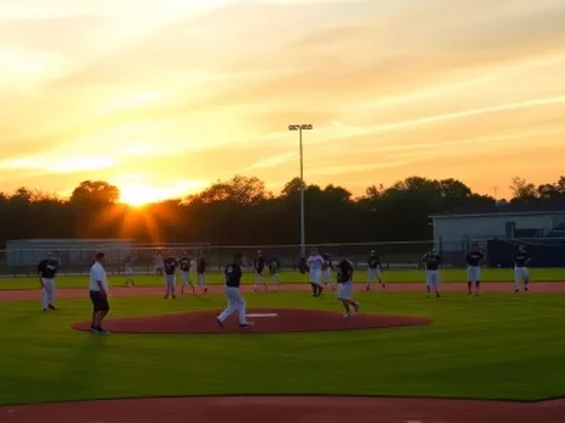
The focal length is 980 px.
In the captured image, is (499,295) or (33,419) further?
(499,295)

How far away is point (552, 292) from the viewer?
41.0 metres

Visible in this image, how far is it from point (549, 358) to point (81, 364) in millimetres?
8859

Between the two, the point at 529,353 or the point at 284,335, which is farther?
the point at 284,335

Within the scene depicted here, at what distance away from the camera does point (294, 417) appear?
12.8m

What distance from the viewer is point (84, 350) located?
69.3 ft

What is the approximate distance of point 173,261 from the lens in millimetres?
40582

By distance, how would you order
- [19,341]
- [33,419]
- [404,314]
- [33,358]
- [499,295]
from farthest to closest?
[499,295] → [404,314] → [19,341] → [33,358] → [33,419]

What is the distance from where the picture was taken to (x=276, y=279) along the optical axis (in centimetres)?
5690

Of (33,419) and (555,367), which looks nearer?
(33,419)

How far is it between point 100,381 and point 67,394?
1427 mm

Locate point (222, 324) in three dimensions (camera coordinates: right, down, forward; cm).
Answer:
(-158, 299, 2586)

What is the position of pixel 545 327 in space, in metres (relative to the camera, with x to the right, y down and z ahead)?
(6.58, 2.93, 25.34)

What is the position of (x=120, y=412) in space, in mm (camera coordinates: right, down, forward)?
(-2245, 2791, 13419)

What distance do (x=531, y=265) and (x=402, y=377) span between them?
56.9 meters

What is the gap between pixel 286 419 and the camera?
1272 centimetres

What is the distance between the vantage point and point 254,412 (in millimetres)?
13316

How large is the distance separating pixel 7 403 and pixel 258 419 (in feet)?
13.0

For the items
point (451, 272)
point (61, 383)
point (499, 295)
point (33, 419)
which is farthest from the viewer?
point (451, 272)

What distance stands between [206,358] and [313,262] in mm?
22136

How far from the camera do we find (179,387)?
51.3 feet

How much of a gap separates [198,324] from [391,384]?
12.1 meters

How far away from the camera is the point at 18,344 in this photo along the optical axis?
22438 mm
